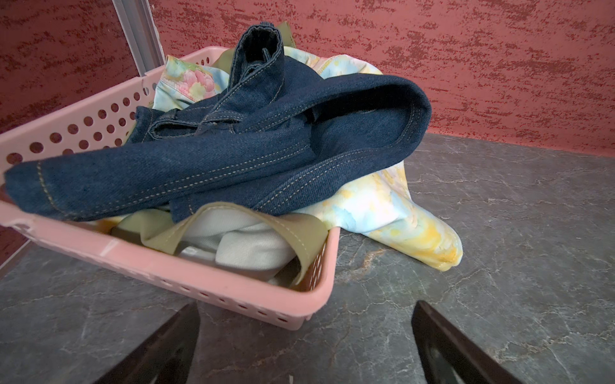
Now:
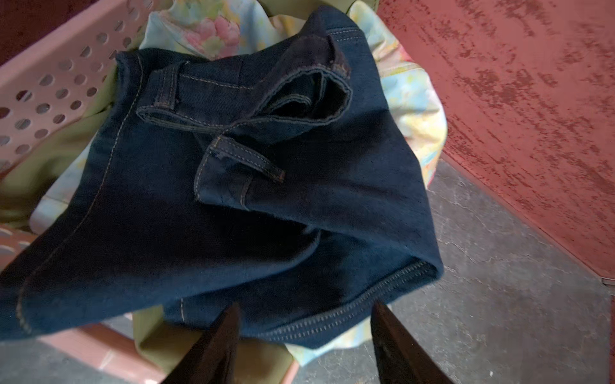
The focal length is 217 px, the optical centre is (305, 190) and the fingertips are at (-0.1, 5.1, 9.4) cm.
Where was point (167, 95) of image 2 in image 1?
[169, 114]
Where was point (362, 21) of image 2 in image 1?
[290, 53]
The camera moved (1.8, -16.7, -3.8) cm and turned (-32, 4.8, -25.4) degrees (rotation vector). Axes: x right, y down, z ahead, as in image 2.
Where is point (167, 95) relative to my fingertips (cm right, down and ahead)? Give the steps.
Same point in image 1: (169, 114)
Lens distortion: small
Corrected for the turn = (169, 114) rotated by (32, -4.8, 25.4) degrees = (158, -217)
Disparity in y = -217 - 95 = -312 px
Pixels from centre = -217 - 190 = -407 px
Depth = (focal length · move down - pixels from centre · move ahead) / disparity = (217 · (-16.7) - (-407) · (-3.8)) / (-312) = (-3623.9 - 1546.6) / (-312) = -5170.5 / (-312) = 16.6 cm
Right of the camera ≈ -10.6 cm
Down from the camera ≈ -6.8 cm
From the fingertips = (right, down, depth) - fingertips = (-10.6, -6.8, 16.6) - (-0.1, 5.1, 9.4) = (-10.5, -11.9, 7.2) cm
Between the fingers? no
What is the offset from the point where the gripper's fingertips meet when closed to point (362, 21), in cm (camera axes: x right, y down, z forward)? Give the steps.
Same point in image 1: (290, 53)
Lens distortion: small
Corrected for the turn = (290, 53) rotated by (32, -4.8, 25.4) degrees = (409, -240)
Disparity in y = -240 - 21 = -261 px
Pixels from centre = -240 - 190 = -430 px
Depth = (focal length · move down - pixels from centre · move ahead) / disparity = (217 · (-16.7) - (-430) · (-3.8)) / (-261) = (-3623.9 - 1634) / (-261) = -5257.9 / (-261) = 20.1 cm
Right of the camera ≈ 5.3 cm
Down from the camera ≈ -14.7 cm
From the fingertips = (right, down, depth) - fingertips = (5.3, -14.7, 20.1) - (-0.1, 5.1, 9.4) = (5.4, -19.8, 10.7) cm
Between the fingers? no
